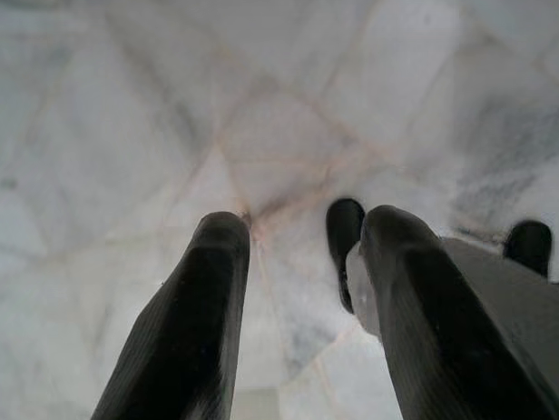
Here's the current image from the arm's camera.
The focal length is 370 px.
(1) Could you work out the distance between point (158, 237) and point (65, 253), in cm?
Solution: roughly 19.2 cm
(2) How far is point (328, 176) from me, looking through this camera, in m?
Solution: 0.627 m or so.
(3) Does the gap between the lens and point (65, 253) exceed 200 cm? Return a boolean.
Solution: false
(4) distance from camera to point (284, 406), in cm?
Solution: Its depth is about 66.6 cm.
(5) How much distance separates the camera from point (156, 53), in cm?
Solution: It's about 65.7 cm away.
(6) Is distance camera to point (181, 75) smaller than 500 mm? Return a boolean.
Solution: false
